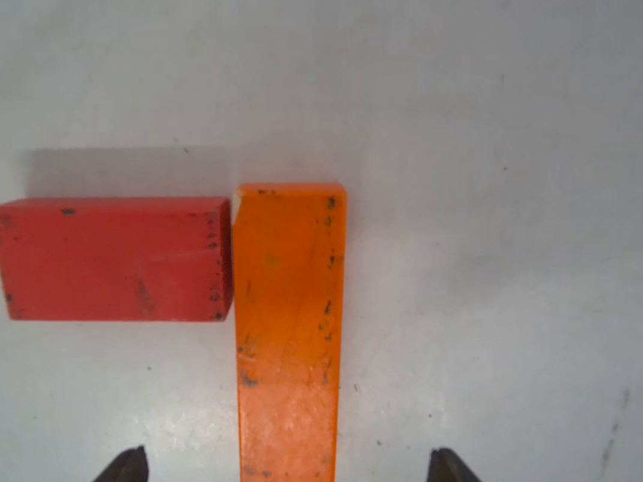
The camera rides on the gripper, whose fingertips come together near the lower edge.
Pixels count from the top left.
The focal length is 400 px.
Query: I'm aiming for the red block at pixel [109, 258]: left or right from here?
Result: Left!
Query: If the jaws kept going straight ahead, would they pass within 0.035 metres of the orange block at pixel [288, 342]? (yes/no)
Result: Yes
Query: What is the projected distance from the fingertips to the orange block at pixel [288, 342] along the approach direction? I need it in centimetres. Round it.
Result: 2 centimetres in the pointing direction.
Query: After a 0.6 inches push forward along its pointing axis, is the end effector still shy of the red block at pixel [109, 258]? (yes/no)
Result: Yes
